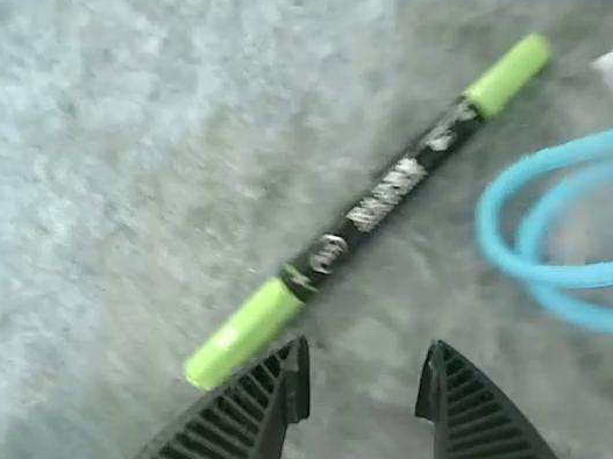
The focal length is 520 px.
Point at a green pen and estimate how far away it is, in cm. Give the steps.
Pixel: (277, 302)
Edges: (194, 385), (542, 37)
Size in the image = √((542 − 194)² + (385 − 37)²) = 492 px
Real size ≈ 14.3 cm
Depth = focal length × real size / size in the image = 520 × 14.3 / 492 = 15.1 cm
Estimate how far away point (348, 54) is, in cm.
16.3
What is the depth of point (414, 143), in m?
0.154
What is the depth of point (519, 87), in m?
0.153
